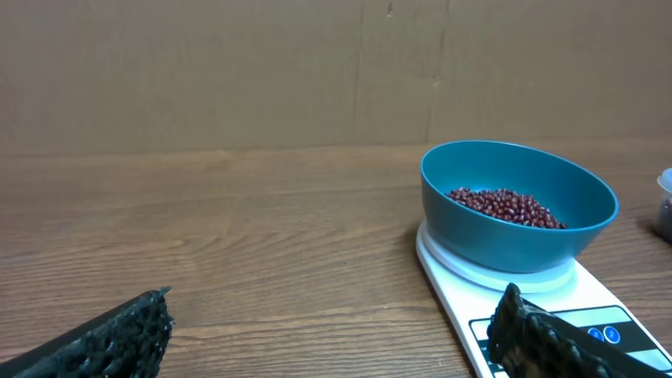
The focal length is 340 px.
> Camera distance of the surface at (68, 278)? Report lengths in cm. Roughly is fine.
32 cm
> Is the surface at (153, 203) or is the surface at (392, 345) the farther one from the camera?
the surface at (153, 203)
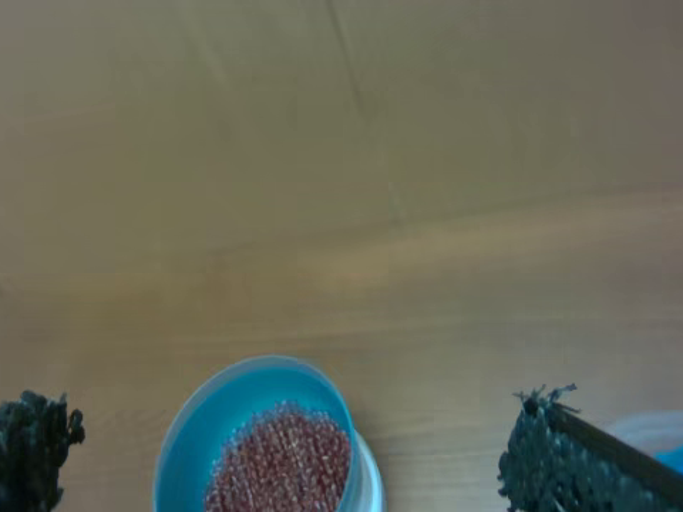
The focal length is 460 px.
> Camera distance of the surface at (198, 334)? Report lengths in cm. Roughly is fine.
60 cm
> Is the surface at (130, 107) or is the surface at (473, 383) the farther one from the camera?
the surface at (130, 107)
